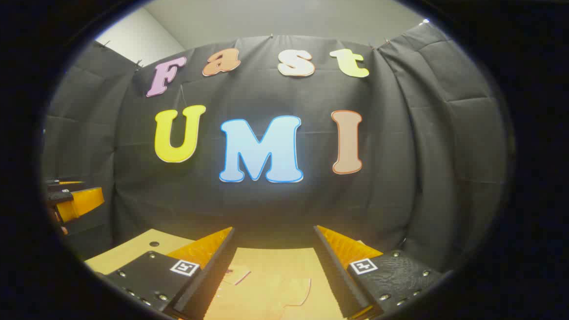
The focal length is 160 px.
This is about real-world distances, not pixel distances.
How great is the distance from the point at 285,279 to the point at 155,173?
800 mm

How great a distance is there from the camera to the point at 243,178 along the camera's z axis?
2.085ft

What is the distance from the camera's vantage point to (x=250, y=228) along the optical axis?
0.625 meters

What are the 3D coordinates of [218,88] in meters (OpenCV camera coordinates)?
(-0.324, -0.412, 0.656)

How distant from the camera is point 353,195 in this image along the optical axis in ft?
2.085

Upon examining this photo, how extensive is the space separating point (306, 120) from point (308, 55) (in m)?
0.464

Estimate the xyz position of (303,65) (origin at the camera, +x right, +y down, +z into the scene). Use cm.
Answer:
(10.6, -55.3, 66.9)

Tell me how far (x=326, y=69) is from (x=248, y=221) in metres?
0.918

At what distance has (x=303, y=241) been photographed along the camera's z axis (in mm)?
631

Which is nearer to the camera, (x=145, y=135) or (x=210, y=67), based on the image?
(x=145, y=135)

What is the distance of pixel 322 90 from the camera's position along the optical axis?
653mm

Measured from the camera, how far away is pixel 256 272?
409mm

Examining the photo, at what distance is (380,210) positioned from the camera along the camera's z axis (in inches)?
23.91

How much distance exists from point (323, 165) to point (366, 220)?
38.7cm

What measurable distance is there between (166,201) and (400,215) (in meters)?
1.174

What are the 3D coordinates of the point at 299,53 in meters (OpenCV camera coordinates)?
(0.095, -0.671, 0.676)

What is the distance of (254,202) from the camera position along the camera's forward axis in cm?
63.1

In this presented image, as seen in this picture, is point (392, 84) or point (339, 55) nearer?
point (392, 84)

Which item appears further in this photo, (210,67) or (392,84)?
(210,67)

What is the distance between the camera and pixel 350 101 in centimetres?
64.4

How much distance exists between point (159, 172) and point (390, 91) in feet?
4.254
